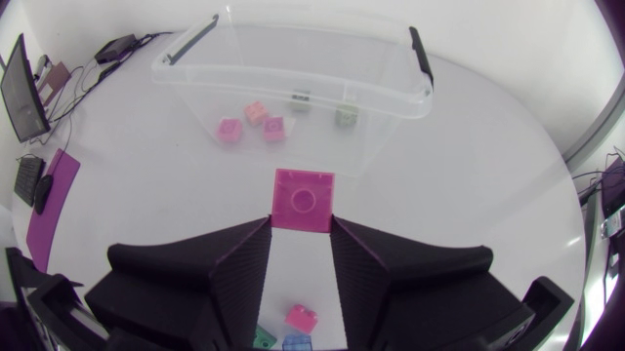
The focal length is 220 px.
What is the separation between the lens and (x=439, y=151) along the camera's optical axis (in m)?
0.329

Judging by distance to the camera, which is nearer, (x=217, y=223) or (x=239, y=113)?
(x=239, y=113)

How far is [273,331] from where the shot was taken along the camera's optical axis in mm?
208

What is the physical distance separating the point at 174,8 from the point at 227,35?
531 millimetres

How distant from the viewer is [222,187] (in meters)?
0.305

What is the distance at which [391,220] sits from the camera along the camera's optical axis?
0.904ft

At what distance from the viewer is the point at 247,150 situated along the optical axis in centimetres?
33.1

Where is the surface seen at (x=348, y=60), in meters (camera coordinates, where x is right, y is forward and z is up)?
(0.067, 0.305, 0.156)

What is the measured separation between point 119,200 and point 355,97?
0.409m

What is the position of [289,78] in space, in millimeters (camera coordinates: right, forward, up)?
(-11, 159, 65)

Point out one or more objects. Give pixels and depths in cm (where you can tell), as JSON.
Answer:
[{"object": "pink duplo brick", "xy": [302, 199], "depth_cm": 11.0}, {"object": "clear container", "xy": [357, 135]}]

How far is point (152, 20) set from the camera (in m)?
0.575

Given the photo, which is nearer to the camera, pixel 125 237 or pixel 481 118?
pixel 125 237

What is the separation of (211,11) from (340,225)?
0.754 m

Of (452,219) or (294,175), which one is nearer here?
(294,175)

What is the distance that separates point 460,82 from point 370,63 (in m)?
0.336

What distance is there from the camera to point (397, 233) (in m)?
0.266

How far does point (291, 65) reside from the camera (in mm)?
336
